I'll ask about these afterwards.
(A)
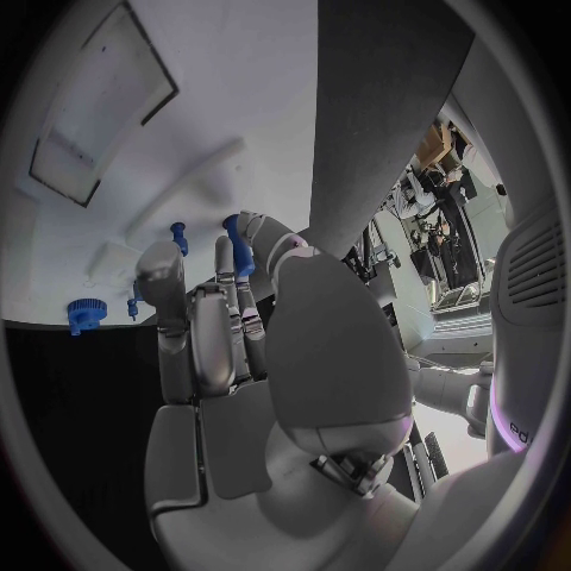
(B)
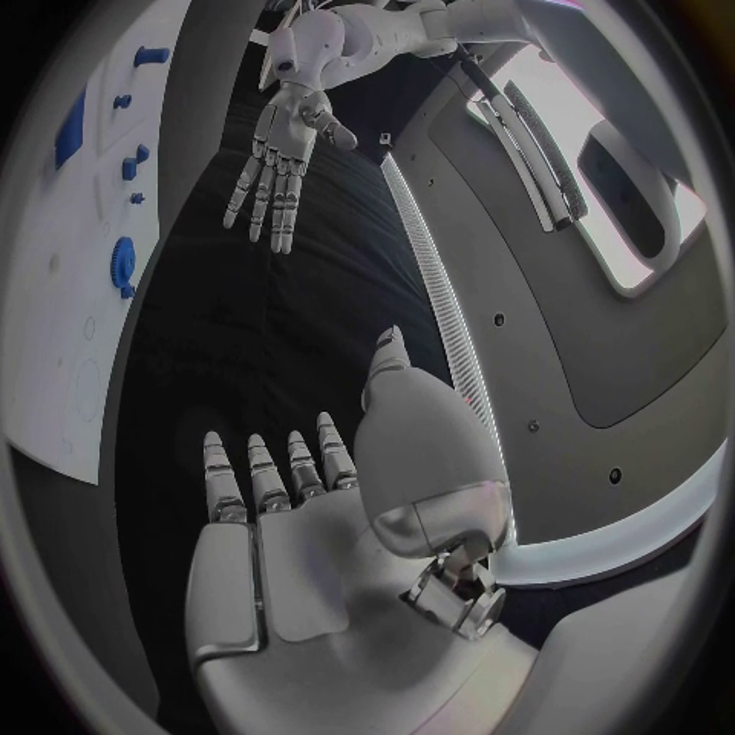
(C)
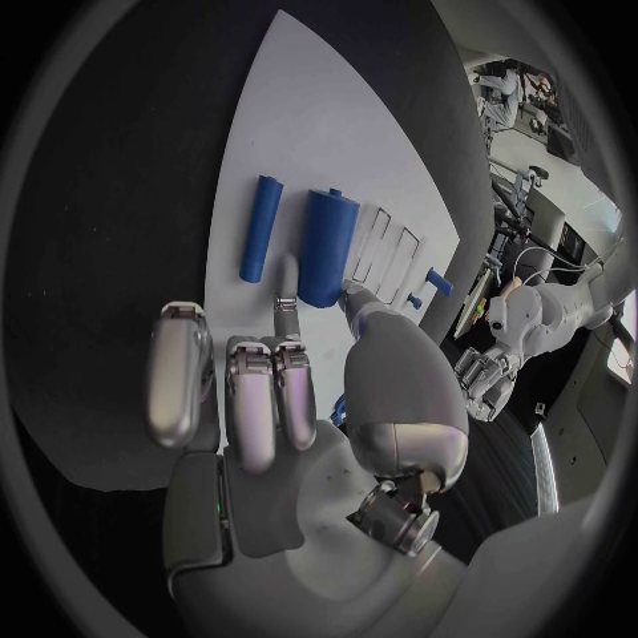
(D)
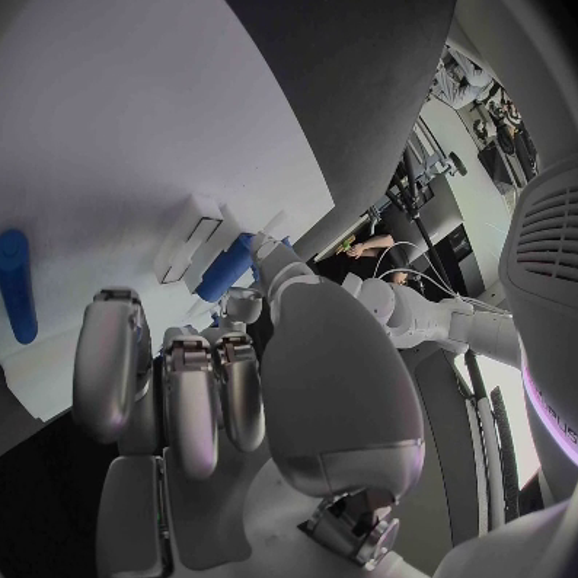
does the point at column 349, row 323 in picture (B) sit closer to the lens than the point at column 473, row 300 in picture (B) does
yes
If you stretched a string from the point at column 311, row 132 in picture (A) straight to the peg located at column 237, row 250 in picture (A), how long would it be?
approximately 9.3 centimetres
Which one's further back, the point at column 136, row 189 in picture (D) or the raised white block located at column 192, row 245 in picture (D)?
the raised white block located at column 192, row 245 in picture (D)
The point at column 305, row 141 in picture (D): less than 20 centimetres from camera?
yes
